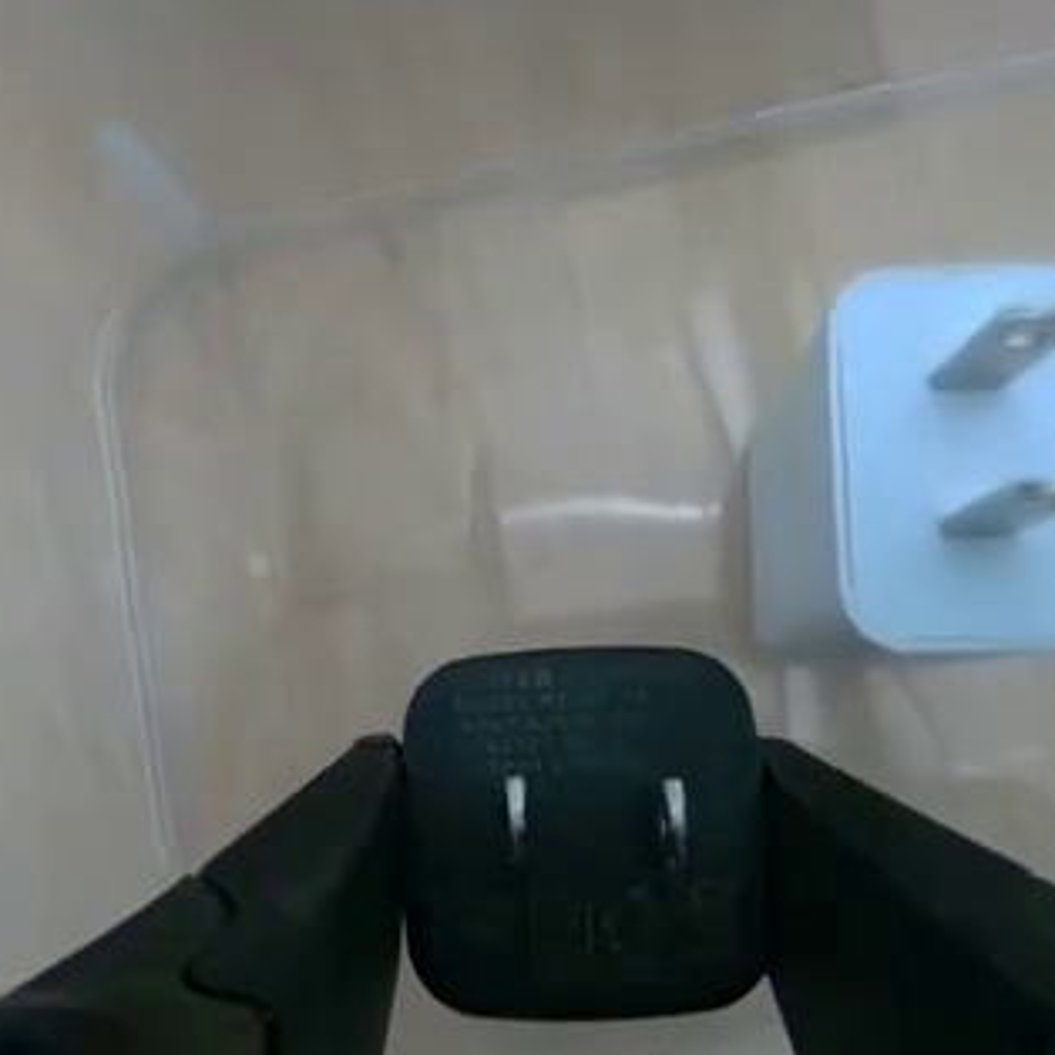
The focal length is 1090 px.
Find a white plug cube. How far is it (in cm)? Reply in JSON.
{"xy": [972, 461], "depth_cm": 9.5}
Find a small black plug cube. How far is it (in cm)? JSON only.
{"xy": [582, 791], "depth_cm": 8.8}
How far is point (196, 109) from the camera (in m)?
0.158
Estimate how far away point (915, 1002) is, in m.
0.070
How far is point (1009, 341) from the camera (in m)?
0.089
